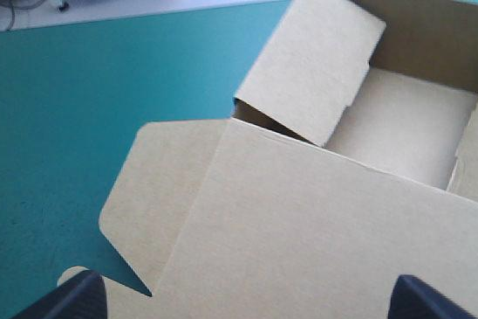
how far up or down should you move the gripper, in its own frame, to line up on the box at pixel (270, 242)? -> down by 10.6cm
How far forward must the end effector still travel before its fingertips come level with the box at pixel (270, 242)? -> approximately 23.7cm
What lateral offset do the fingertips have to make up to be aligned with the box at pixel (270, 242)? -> right by 2.2cm
